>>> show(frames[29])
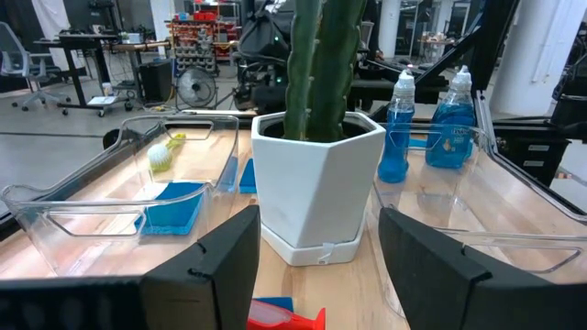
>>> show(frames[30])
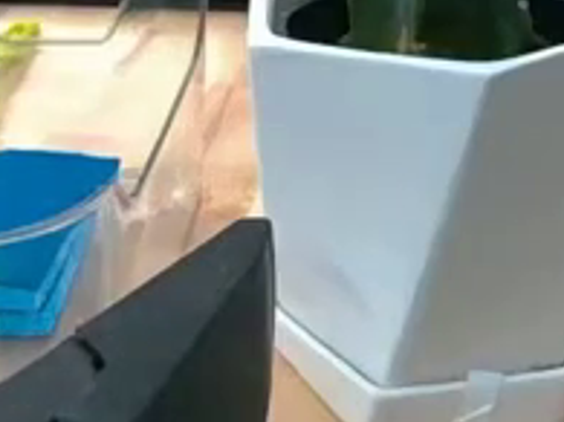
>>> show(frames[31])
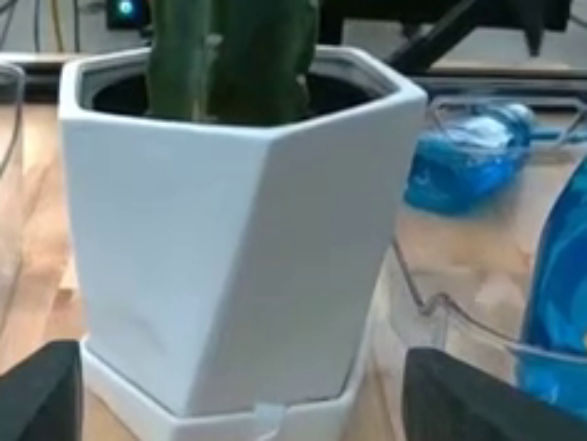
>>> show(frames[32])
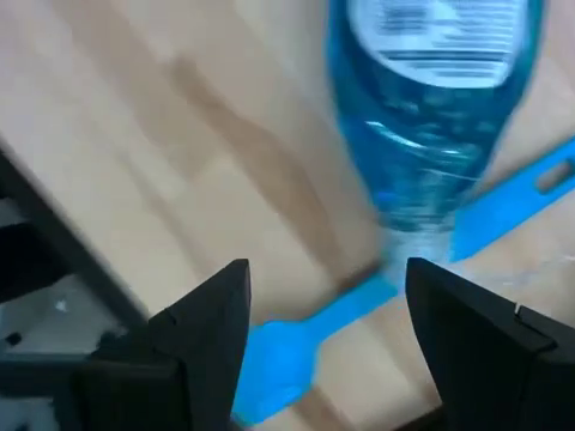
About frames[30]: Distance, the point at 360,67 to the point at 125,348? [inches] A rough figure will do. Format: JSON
{"result_in": 8}

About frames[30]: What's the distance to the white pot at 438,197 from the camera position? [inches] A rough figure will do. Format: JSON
{"result_in": 11}

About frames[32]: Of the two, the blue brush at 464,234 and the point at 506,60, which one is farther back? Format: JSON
{"result": "blue brush at 464,234"}

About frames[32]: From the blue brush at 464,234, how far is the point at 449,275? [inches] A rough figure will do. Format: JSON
{"result_in": 4}

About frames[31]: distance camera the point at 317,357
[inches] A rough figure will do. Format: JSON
{"result_in": 13}

